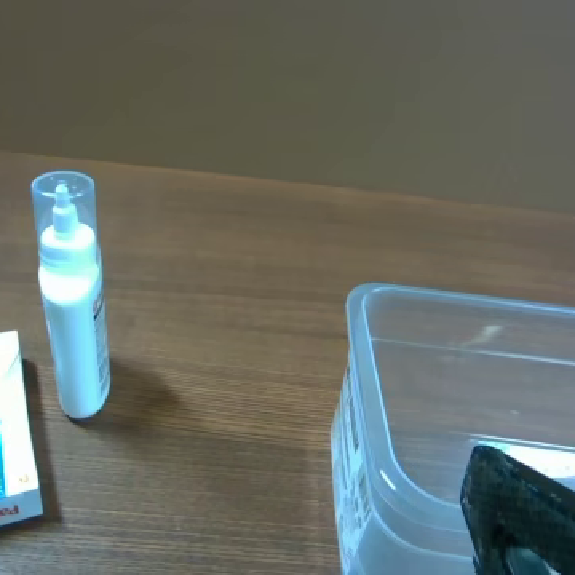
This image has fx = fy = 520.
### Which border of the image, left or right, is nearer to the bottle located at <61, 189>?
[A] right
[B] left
B

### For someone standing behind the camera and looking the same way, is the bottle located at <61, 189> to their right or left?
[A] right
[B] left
B

